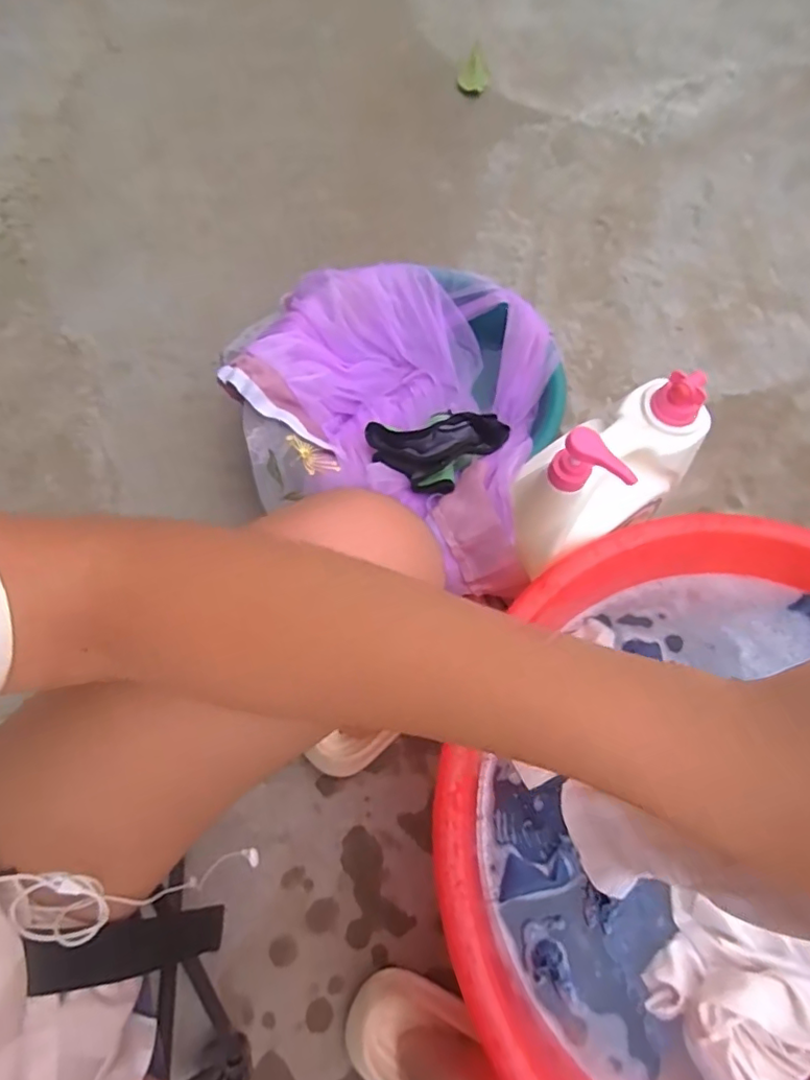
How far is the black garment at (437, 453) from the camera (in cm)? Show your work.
Opposite edges: (371, 452), (509, 434)
Physical size ≈ 15.5 cm
Size in the image = √((509 - 371)² + (452 - 434)²) = 139 px
Focal length ≈ 590 px
Distance = focal length · physical size / size in the image = 590 · 15.5 / 139 = 65.8 cm
